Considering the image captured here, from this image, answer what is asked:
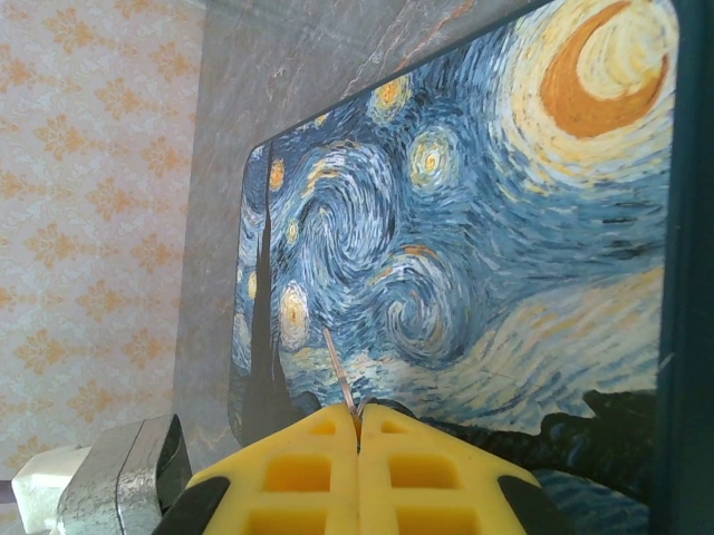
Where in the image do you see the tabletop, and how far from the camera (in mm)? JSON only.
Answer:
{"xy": [223, 134], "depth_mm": 493}

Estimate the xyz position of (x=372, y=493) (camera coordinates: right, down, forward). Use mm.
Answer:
(1, 32, 61)

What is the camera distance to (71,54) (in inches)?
22.60

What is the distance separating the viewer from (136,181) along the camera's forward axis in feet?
2.054

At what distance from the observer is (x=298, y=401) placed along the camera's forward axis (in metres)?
0.140

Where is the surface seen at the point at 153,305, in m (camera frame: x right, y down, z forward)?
(-0.311, 0.063, 0.649)

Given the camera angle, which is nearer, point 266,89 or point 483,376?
point 483,376

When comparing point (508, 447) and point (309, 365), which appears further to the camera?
point (309, 365)

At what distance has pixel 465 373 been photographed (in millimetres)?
85

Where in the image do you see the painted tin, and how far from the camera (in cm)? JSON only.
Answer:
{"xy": [469, 223], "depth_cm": 8.8}

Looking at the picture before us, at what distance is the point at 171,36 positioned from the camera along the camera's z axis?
64.0 centimetres

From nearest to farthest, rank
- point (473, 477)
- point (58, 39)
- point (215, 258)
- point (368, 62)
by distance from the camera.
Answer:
1. point (473, 477)
2. point (368, 62)
3. point (215, 258)
4. point (58, 39)

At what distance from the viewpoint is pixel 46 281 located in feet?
1.879

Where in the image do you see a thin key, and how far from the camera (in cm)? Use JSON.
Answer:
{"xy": [338, 368], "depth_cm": 12.3}

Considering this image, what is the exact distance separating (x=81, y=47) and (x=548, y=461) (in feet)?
2.386

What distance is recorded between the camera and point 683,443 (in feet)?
0.189

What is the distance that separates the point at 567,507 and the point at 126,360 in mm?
686

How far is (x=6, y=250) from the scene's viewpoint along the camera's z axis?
0.548 m

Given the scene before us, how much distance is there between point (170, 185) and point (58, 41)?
22.2 cm

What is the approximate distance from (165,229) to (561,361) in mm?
670
